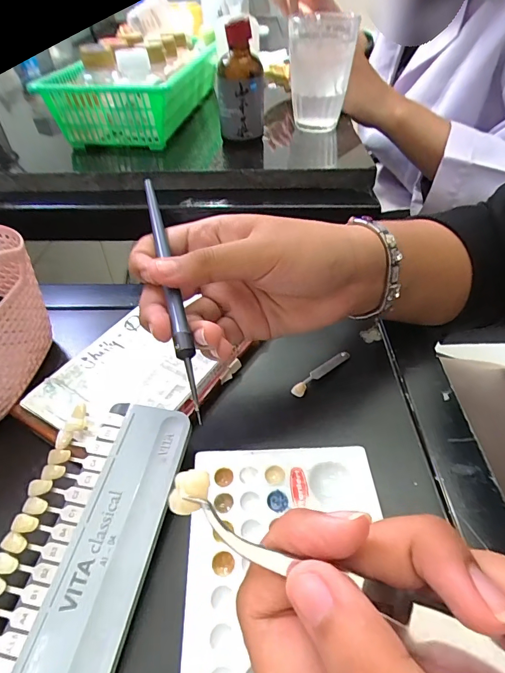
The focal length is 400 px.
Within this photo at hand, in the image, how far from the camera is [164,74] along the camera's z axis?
0.41 metres

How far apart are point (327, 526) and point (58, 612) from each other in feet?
0.45

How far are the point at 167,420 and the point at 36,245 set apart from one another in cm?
23.9

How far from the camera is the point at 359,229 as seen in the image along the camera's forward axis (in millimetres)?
228

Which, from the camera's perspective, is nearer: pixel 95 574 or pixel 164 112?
pixel 95 574

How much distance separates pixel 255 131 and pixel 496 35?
0.31 m

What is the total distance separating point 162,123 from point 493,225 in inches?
11.83

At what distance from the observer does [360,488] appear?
0.675ft

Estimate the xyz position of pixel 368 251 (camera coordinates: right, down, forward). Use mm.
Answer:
(63, -46, 217)

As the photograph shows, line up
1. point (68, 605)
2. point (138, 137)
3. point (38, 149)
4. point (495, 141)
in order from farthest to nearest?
1. point (38, 149)
2. point (495, 141)
3. point (138, 137)
4. point (68, 605)

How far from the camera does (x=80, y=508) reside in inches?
7.58

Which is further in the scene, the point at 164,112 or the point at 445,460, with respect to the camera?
the point at 164,112

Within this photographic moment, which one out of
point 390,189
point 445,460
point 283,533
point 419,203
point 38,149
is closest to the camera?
point 283,533

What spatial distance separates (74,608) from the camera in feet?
0.54

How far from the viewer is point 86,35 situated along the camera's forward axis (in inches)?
46.97

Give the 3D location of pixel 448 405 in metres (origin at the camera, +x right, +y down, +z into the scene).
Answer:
(0.123, 0.043, 0.247)

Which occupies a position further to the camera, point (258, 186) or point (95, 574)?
point (258, 186)

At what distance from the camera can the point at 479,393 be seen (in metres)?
0.38

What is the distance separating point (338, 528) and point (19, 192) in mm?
393

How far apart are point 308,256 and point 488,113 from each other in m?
0.47

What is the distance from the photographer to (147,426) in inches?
8.57

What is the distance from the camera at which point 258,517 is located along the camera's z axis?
0.632 feet

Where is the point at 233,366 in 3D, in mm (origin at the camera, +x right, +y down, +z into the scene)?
(-13, 20, 267)
